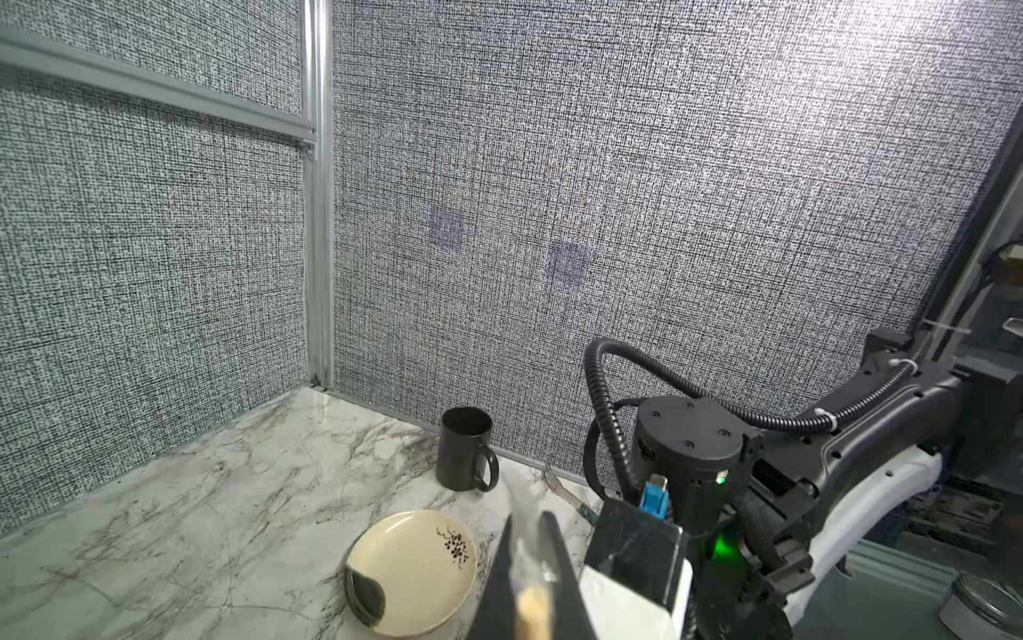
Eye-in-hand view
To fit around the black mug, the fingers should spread 80mm.
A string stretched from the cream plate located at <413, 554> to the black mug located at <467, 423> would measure 189mm.
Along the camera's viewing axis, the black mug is 583mm out.
